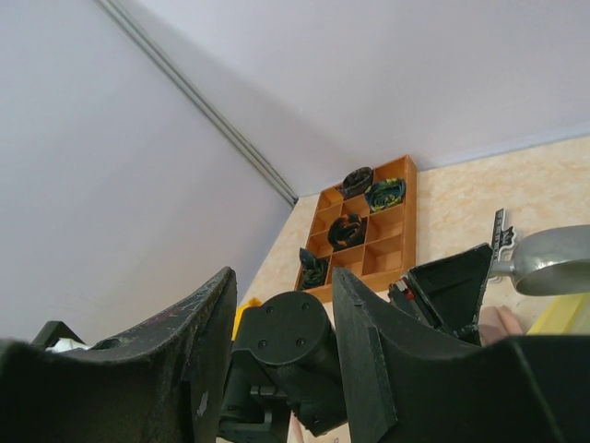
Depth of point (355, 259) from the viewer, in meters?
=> About 0.781 m
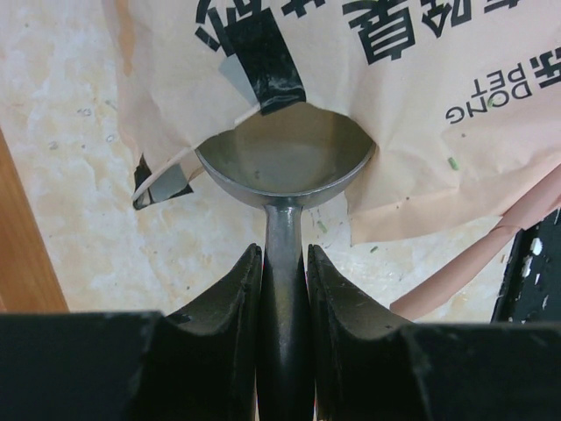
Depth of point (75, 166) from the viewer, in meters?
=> About 0.256 m
